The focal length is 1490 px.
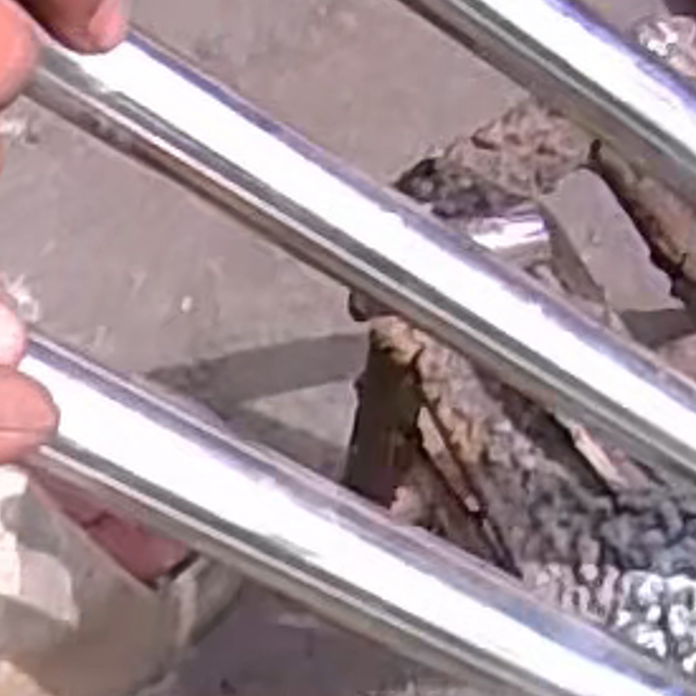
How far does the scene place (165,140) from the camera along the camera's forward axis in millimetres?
244

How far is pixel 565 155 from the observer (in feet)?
1.217

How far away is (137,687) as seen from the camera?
1.903 ft

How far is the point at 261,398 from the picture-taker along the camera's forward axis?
0.621 meters

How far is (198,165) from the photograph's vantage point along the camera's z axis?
246 mm

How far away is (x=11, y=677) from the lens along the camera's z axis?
531 millimetres
